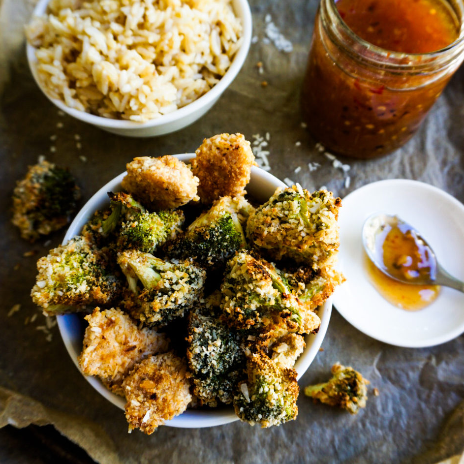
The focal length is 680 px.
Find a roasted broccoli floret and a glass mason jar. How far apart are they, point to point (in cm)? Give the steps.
Roasted broccoli floret: at (133, 225), depth ~ 32.2 cm
Glass mason jar: at (372, 74), depth ~ 35.9 cm
Gap in the image plane ~ 14.3 cm
Depth gap = 35.9 - 32.2 = 3.7 cm
Straight-line distance = sqrt(gap in the image plane**2 + depth gap**2) = sqrt(14.3**2 + 3.7**2) = 14.8 cm
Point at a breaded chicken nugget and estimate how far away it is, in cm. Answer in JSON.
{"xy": [116, 346], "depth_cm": 30.8}
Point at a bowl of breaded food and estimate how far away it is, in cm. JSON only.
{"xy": [195, 289], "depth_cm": 31.4}
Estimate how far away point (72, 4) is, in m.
0.40
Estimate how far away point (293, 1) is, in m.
0.48
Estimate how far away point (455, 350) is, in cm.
42.0
